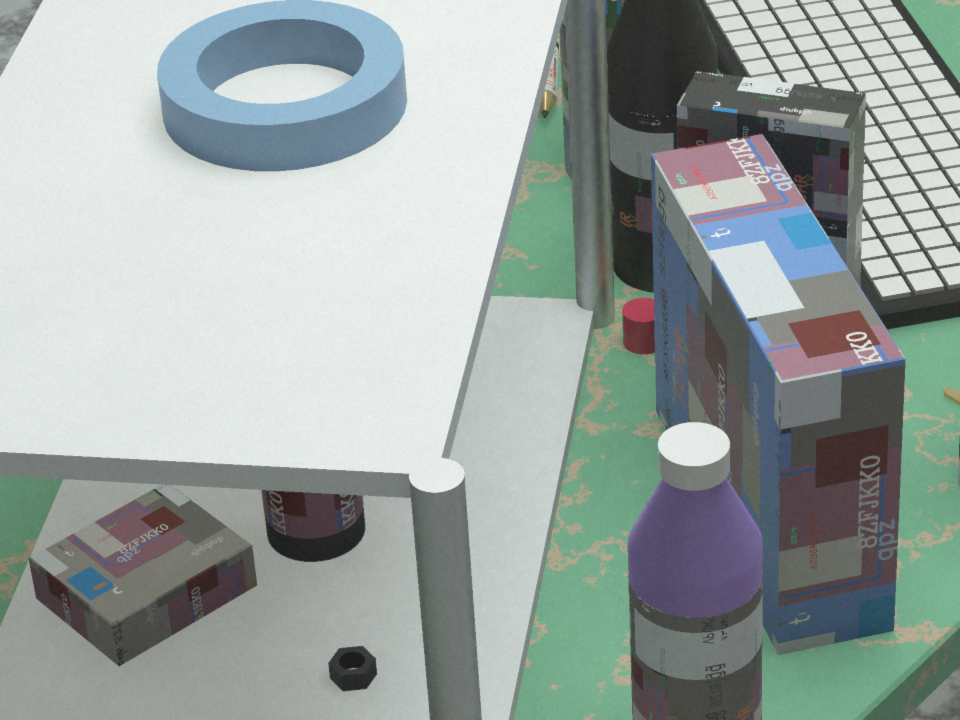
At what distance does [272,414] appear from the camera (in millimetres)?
1121

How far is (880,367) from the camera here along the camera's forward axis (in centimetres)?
126.9

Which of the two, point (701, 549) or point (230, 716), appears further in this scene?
point (230, 716)

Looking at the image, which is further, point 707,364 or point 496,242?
point 707,364

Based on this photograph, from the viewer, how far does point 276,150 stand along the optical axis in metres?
1.26

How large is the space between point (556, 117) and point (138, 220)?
0.56 meters

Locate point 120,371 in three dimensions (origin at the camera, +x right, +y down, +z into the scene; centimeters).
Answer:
(-14.4, 0.5, 115.0)

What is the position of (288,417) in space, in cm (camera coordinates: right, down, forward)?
(-7.5, 2.2, 111.9)

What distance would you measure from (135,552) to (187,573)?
32 mm

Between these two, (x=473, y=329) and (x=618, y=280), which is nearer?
(x=473, y=329)

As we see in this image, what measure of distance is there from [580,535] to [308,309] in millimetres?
304

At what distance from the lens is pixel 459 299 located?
3.865ft

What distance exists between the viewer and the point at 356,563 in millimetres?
1408

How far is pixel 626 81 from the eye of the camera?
60.24 inches

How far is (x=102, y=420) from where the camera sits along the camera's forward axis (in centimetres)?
112.4

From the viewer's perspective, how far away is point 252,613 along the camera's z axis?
138.2 cm

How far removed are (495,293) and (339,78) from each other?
0.31 metres
